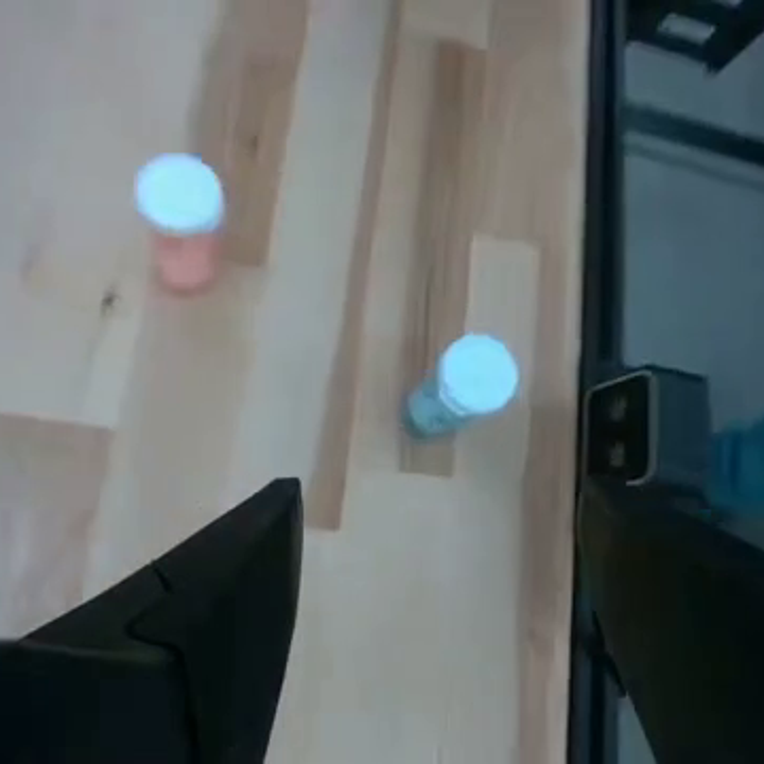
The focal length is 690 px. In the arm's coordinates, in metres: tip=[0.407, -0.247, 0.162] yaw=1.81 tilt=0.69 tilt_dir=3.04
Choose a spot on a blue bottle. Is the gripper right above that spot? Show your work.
Blue bottle: at (467, 383)
Spot straight below the gripper: (293, 562)
Offset right in the image ≈ 0.046 m
Offset up in the image ≈ 0.054 m
Image right, in the arm's axes = (cos(yaw), sin(yaw)) = (cos(1.81), sin(1.81)) = (-0.237, 0.972)
Image up, in the arm's axes = (-sin(yaw), cos(yaw)) = (-0.972, -0.237)
Move = offset right · image right + offset up · image up = 0.046 · (-0.237, 0.972) + 0.054 · (-0.972, -0.237) = (-0.063, 0.032) m
Goal = tip + move = (0.407, -0.247) + (-0.063, 0.032) = (0.344, -0.215) m
Length of the move = √((-0.063)² + 0.032²) = 0.071 m
Lined up (within 0.02 m)? 0.071 ≥ 0.02, so no
